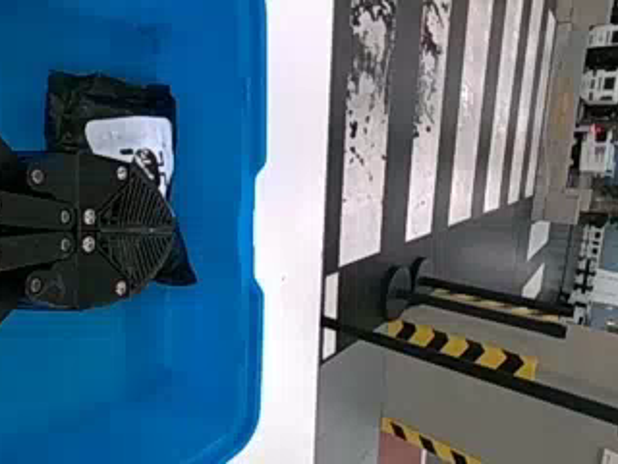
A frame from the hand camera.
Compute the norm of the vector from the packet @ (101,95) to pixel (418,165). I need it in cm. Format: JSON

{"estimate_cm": 243.8}

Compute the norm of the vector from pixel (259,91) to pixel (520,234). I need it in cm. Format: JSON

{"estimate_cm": 583.5}

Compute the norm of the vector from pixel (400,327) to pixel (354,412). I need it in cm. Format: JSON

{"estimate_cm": 55.0}

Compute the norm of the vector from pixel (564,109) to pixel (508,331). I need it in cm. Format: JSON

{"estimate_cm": 500.2}

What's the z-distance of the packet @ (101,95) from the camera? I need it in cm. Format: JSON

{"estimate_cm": 23.1}

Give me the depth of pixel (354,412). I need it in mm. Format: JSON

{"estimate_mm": 2308}

